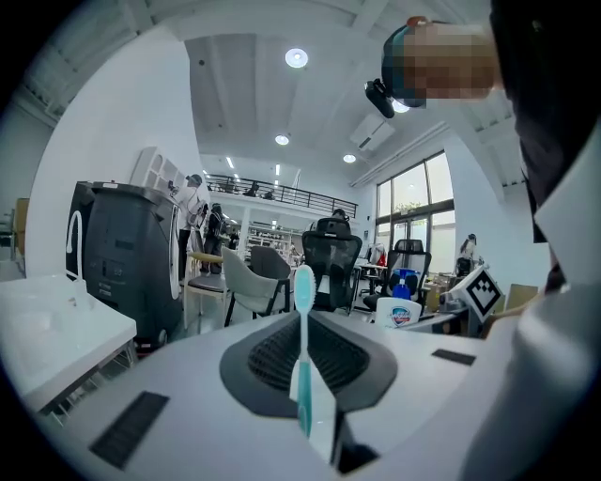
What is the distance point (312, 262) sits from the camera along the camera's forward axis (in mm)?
1281

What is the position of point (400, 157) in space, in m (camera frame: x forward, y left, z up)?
(3.821, -3.393, 2.858)

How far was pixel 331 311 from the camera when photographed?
1157mm

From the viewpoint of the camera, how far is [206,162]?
5.194 metres

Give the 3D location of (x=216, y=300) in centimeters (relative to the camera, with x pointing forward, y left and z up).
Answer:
(163.9, 111.7, -78.4)

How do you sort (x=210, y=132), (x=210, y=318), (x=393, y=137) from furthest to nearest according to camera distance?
(x=210, y=132) > (x=393, y=137) > (x=210, y=318)

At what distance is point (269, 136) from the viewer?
15.896 ft

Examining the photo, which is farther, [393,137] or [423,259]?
[393,137]

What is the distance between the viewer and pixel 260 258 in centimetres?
120.6

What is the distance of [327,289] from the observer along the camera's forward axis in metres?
1.160

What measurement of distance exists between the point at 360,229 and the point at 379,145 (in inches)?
133.12

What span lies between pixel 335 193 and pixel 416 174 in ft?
10.738

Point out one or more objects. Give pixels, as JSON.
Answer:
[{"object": "slim teal toothbrush", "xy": [304, 348]}]

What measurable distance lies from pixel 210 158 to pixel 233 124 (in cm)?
178.8

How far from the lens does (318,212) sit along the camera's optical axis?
5413 millimetres

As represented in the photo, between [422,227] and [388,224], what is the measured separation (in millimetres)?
1318

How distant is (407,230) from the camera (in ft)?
12.830

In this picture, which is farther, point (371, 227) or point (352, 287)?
point (371, 227)
